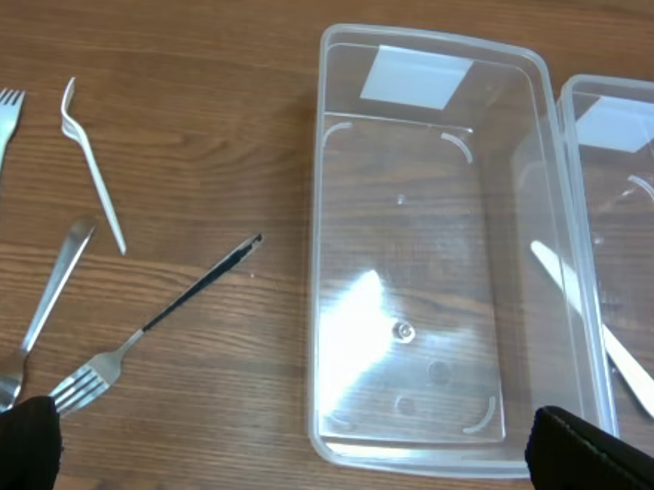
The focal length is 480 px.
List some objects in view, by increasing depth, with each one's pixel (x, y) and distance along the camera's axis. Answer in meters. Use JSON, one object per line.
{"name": "silver metal fork", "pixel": [95, 377], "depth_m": 0.350}
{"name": "clear plastic bin", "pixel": [439, 336], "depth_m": 0.399}
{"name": "white plastic fork", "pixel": [70, 126], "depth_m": 0.417}

